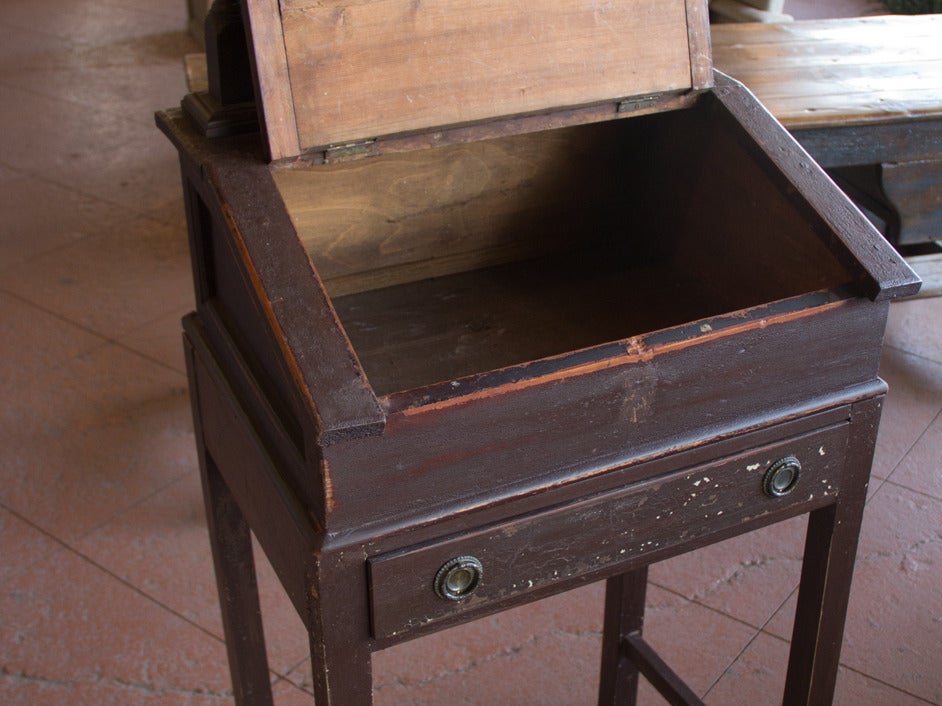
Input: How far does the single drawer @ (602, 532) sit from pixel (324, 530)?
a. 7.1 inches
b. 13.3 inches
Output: b. 13.3 inches
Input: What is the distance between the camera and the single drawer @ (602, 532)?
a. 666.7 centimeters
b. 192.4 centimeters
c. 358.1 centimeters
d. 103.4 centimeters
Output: b. 192.4 centimeters
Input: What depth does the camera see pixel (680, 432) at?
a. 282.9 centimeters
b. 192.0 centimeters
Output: b. 192.0 centimeters
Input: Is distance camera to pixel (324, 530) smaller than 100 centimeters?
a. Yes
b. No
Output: b. No
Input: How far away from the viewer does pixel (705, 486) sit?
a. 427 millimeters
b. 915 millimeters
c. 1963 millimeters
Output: c. 1963 millimeters
